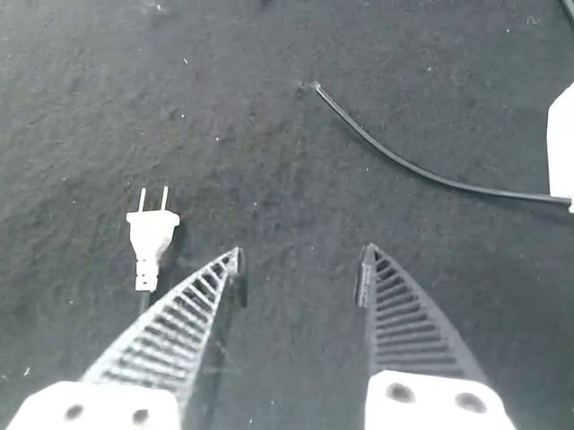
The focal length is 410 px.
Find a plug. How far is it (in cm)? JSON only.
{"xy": [153, 235], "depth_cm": 19.8}
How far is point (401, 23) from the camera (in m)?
0.227
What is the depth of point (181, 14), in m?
0.266
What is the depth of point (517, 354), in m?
0.157
